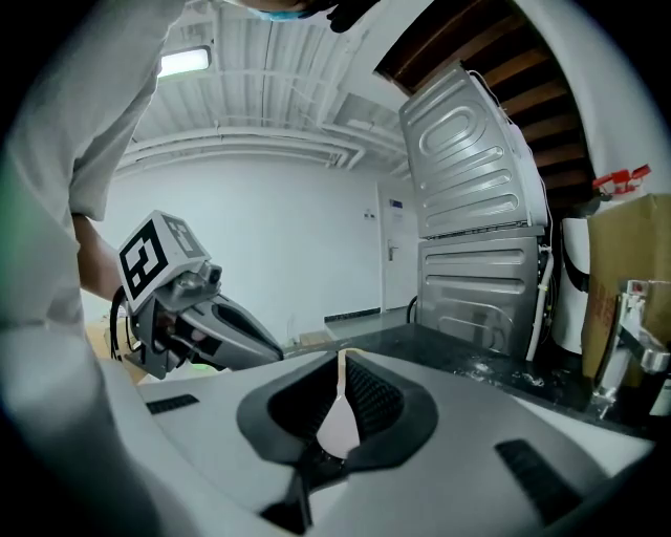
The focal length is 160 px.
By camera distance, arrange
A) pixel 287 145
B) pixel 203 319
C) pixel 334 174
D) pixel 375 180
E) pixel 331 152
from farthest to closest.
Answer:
1. pixel 375 180
2. pixel 334 174
3. pixel 331 152
4. pixel 287 145
5. pixel 203 319

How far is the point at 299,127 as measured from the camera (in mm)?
1587

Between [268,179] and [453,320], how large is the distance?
2.258 meters

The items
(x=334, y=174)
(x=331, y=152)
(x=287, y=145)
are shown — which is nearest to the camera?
(x=287, y=145)

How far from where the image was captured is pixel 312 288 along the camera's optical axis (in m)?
2.002

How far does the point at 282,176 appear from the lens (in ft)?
5.918

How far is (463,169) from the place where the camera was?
1.488ft

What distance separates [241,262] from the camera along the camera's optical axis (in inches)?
65.79

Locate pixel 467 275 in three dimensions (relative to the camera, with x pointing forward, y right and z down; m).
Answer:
(0.507, 0.488, 0.009)

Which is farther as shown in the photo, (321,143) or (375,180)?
(375,180)

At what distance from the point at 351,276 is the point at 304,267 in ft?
2.187

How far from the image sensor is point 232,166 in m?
1.558

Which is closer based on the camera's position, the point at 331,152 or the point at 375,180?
the point at 331,152

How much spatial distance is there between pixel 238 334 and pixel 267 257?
5.976 feet

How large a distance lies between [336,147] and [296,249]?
1.406m

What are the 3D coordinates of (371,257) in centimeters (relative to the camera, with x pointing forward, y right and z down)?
(232.1, 49.4, -22.7)

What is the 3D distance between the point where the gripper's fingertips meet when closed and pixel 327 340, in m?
1.815

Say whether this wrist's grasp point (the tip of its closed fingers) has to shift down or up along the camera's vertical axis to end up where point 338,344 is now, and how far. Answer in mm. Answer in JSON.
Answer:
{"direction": "down", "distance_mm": 116}

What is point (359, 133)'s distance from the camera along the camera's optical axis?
1.474m

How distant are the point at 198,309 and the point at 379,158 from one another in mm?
2905

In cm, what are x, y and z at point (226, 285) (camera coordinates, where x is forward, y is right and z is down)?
(161.5, -128.5, 15.0)

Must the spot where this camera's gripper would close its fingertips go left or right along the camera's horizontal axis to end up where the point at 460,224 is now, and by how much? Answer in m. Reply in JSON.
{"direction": "right", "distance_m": 0.480}

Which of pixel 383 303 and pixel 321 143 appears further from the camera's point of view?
pixel 383 303

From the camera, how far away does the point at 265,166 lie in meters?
1.715

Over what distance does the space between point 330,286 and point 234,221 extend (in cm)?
144.3

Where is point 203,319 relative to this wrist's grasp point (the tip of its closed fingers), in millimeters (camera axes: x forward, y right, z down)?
(12, -117, -10)

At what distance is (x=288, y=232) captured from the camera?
1866 millimetres
